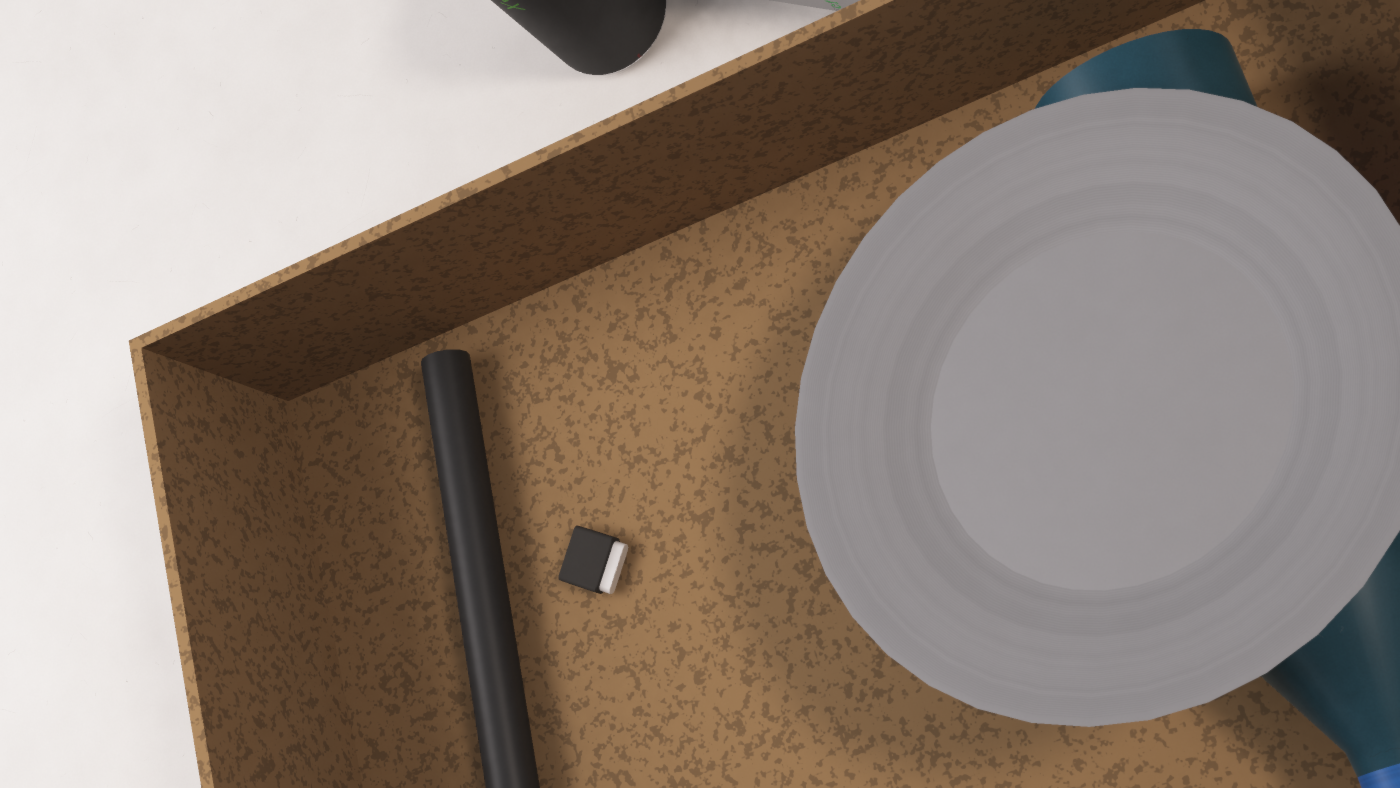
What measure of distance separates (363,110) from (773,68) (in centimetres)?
31.1

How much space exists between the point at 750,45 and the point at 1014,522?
318 millimetres

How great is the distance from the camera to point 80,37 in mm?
1079

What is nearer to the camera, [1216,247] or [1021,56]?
[1216,247]

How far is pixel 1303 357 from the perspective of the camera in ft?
2.120

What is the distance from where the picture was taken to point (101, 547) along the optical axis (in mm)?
985

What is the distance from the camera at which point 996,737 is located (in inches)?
30.15

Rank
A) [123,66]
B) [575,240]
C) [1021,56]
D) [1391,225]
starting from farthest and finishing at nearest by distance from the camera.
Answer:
[123,66], [575,240], [1021,56], [1391,225]

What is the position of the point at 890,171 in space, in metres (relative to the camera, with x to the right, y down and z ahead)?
(0.090, -0.105, 0.845)

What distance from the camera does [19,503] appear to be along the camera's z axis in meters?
1.016

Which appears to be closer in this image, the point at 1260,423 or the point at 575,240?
the point at 1260,423

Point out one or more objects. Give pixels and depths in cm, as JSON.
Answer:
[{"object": "plate", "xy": [1109, 407], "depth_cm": 68.2}]

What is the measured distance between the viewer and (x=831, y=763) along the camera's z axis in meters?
0.792

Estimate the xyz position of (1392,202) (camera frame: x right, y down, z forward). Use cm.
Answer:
(29.1, -8.0, 75.0)

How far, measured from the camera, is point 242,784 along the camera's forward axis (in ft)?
2.614

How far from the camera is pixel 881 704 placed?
789 mm

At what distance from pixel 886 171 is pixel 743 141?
7.6cm

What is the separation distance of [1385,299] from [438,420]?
17.84 inches
